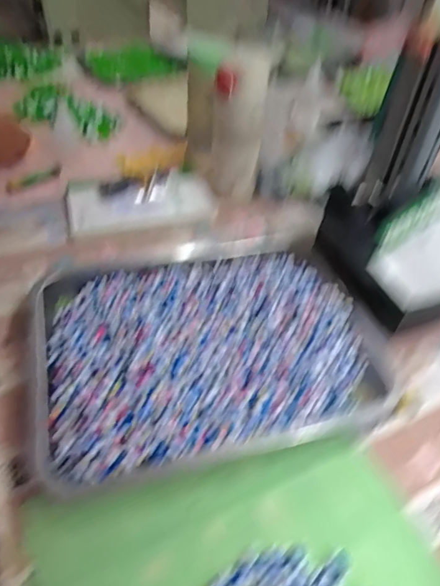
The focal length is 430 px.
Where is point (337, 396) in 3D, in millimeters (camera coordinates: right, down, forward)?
(119, 105, 441)

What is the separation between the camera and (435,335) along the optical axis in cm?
52.6

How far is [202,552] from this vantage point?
1.162 feet

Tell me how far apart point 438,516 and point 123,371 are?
0.310 metres

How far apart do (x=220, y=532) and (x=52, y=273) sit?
0.323 meters

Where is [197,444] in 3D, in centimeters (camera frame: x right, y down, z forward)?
(-2.0, 13.2, 38.1)

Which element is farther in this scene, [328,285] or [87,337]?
[328,285]

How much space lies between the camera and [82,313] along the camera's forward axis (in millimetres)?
470

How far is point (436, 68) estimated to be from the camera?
0.512 metres

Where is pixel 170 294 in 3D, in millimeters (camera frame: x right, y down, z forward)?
(-54, 1, 478)

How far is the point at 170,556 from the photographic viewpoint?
0.351 m

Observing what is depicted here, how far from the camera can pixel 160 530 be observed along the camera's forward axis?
35.9 centimetres

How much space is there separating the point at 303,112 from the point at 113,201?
51.4 centimetres

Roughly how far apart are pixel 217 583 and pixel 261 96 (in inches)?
20.22

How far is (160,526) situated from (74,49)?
1352 mm

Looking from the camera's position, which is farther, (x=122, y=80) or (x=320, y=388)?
(x=122, y=80)

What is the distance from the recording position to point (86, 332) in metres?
0.440

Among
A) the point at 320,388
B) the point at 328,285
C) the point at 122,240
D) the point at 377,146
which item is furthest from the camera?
the point at 377,146

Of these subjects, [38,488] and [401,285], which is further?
[401,285]

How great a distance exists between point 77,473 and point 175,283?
217 millimetres

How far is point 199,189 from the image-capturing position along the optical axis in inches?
26.26

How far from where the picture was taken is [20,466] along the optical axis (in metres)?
0.388

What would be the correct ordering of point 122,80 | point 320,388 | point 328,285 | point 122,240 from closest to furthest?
point 320,388
point 328,285
point 122,240
point 122,80
